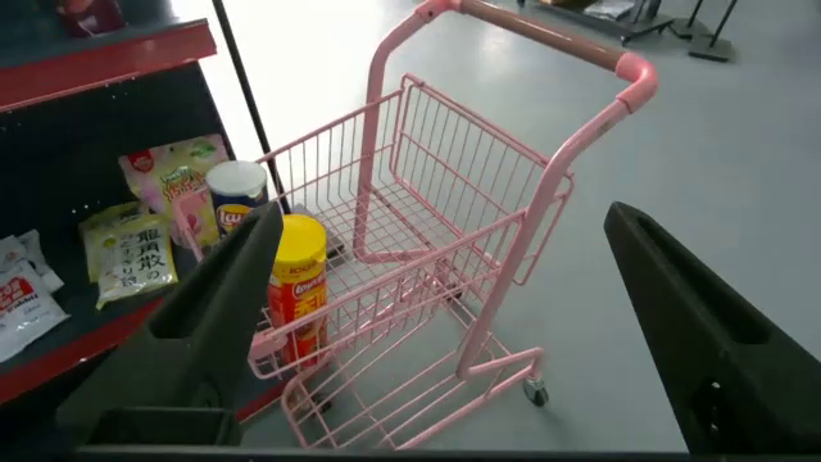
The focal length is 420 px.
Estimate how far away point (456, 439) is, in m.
1.054
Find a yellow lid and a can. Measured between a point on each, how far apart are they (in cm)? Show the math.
Yellow lid: at (300, 244), depth ≈ 40.9 cm
Can: at (235, 177), depth ≈ 49.4 cm
Difference in the image plane ≈ 12.4 cm
Depth difference = 49.4 − 40.9 = 8.5 cm
Distance = √(difference in the image plane² + depth difference²) = √(12.4² + 8.5²) = 15.0 cm
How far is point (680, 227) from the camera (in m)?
1.579
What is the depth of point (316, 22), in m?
2.821
